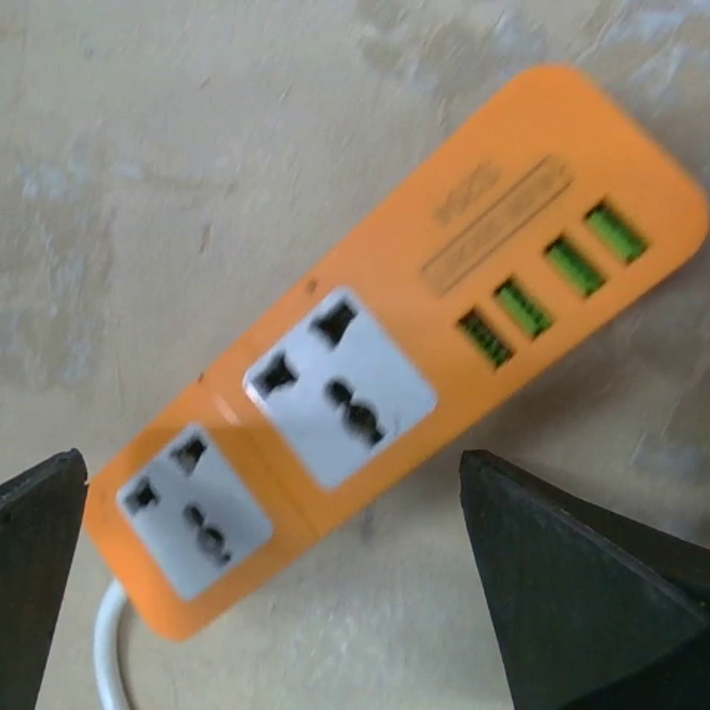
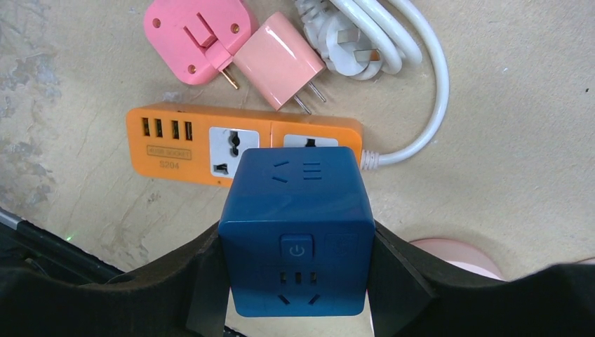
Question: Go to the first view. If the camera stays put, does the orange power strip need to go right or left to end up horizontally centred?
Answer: Left.

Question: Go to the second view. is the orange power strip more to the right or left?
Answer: Left.

